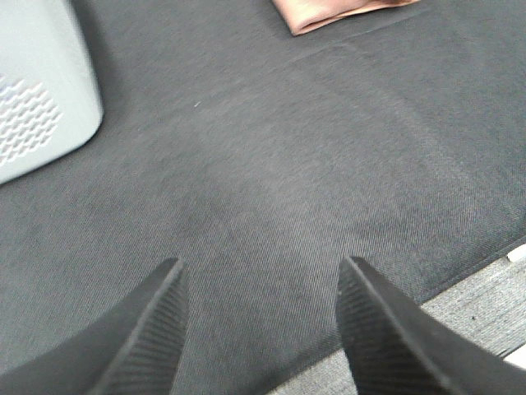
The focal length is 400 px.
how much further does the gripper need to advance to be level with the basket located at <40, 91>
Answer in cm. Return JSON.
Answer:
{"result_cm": 24.6}
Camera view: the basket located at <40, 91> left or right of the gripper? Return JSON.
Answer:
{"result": "left"}
